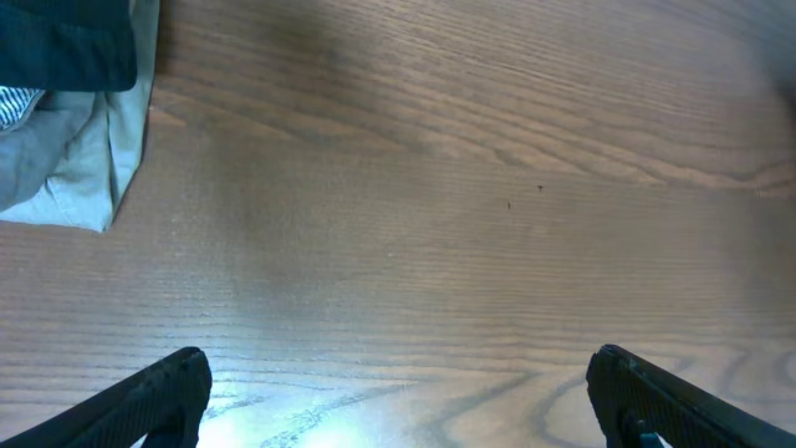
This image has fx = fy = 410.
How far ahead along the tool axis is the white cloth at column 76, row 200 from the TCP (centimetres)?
13.7 centimetres or so.
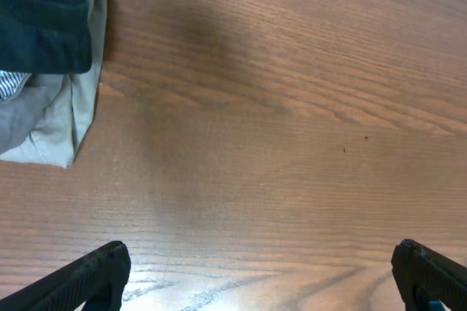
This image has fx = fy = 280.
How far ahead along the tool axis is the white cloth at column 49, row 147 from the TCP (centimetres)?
14.0 centimetres or so.
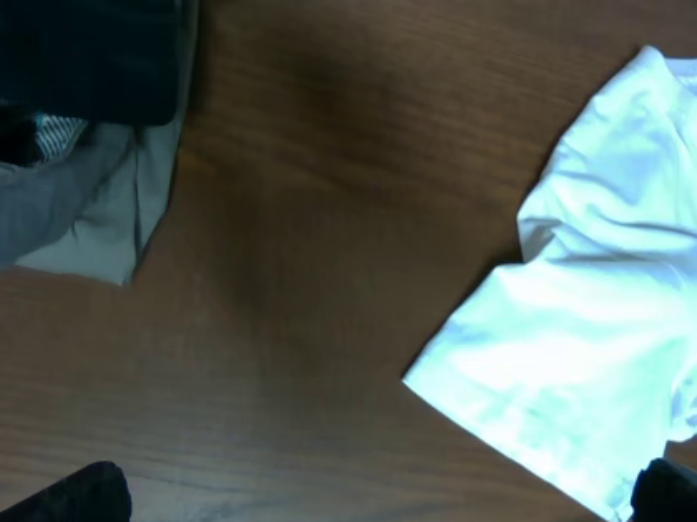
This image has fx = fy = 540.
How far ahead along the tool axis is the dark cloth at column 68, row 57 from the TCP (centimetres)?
16.7 centimetres or so.
